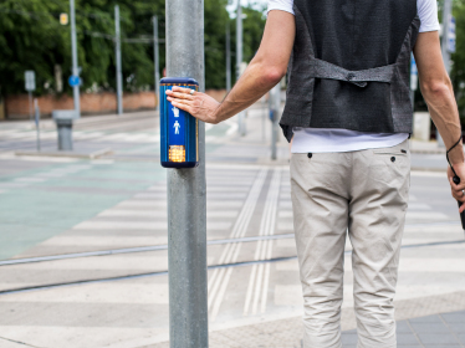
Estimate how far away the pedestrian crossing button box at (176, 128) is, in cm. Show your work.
Edge pixels: (178, 77), (178, 168)
Real span ~ 33.2 cm
Span in the image = 168 - 77 = 91 px
Focal length ~ 670 px
Depth = focal length * real span / span in the image = 670 * 33.2 / 91 = 244.4 cm
